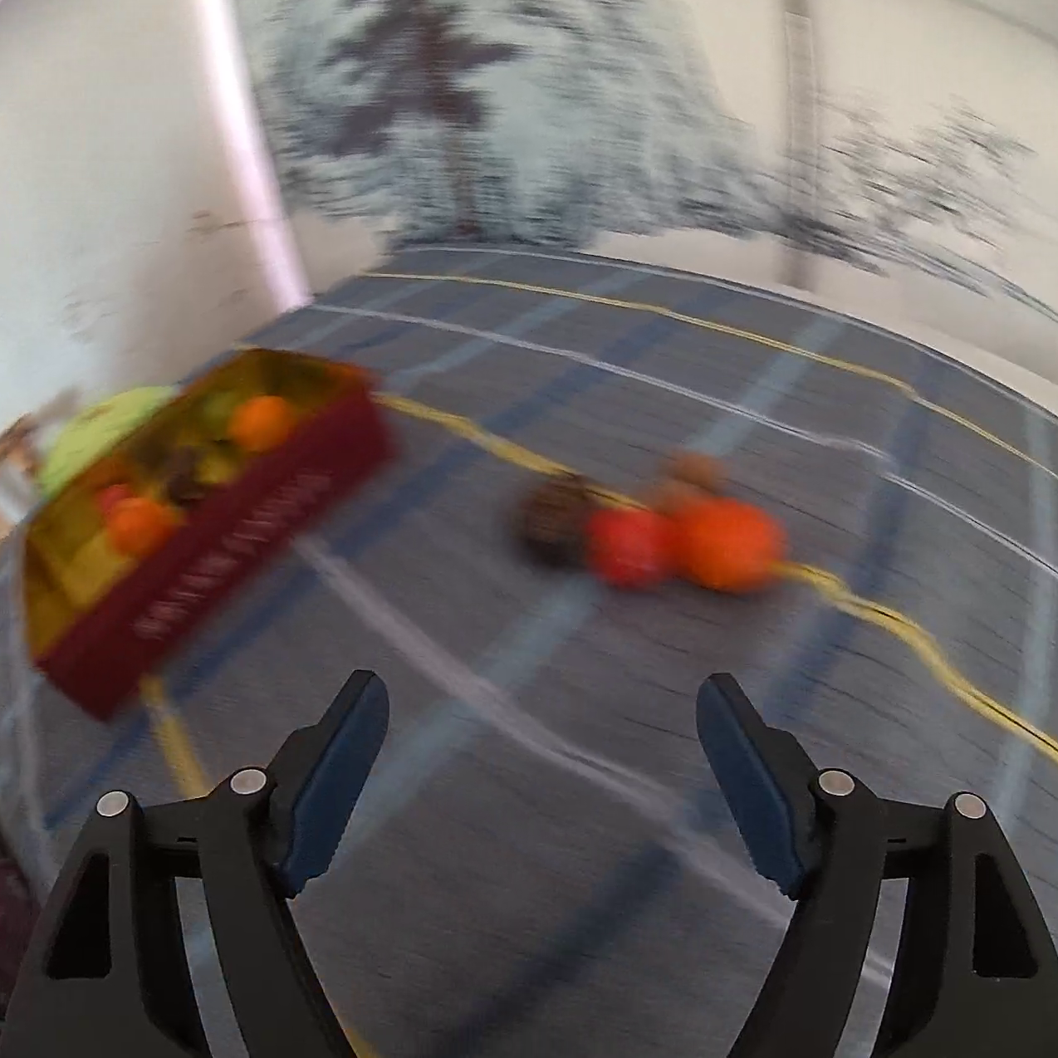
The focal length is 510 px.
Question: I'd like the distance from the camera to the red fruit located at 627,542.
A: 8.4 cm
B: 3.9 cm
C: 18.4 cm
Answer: C: 18.4 cm

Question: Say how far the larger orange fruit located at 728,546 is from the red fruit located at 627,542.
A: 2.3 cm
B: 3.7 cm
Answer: B: 3.7 cm

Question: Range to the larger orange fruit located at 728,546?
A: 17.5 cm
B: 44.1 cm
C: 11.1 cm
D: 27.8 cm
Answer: A: 17.5 cm

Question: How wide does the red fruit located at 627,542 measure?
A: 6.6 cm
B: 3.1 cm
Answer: B: 3.1 cm

